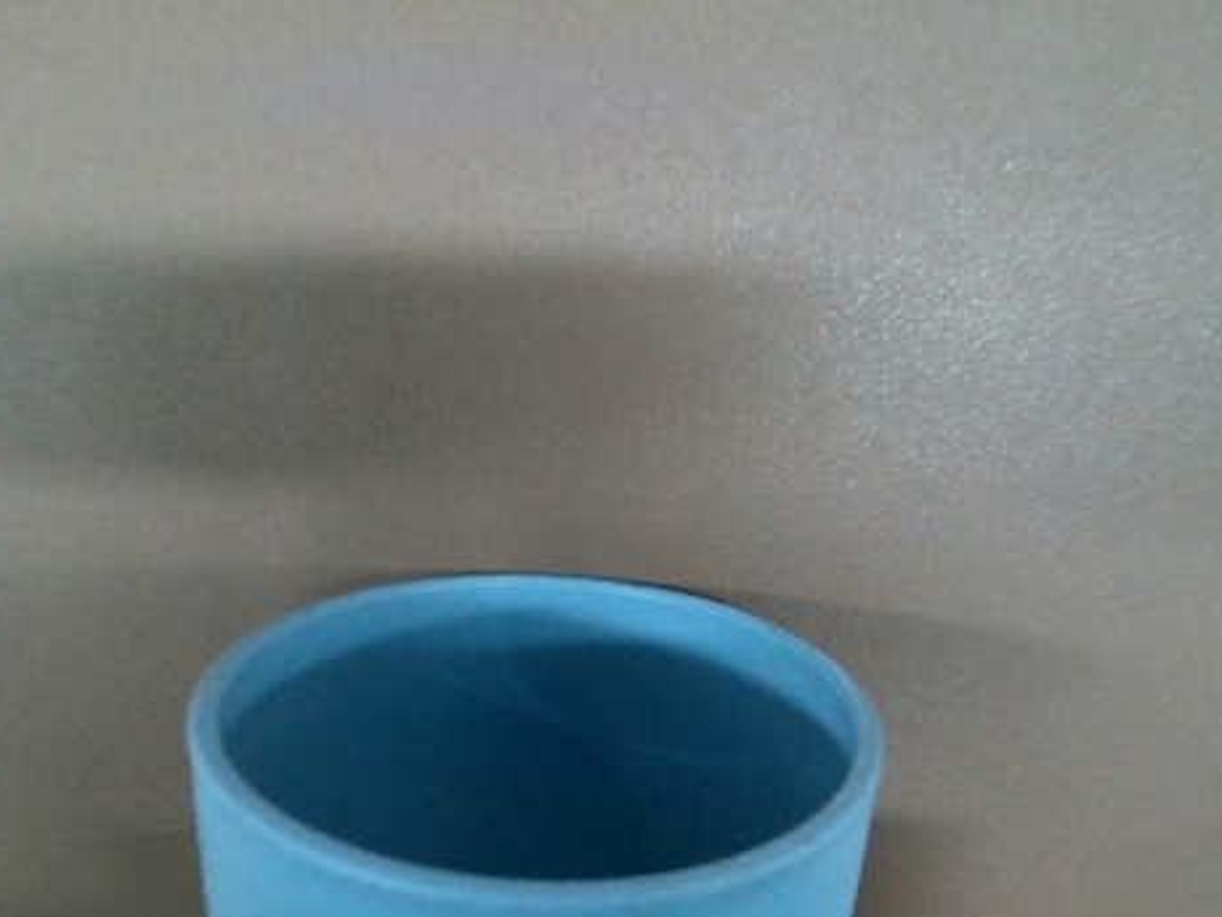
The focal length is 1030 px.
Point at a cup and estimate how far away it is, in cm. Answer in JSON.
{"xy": [535, 825], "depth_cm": 15.9}
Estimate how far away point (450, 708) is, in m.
0.150
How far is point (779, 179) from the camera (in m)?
0.141
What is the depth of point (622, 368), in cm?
14.5
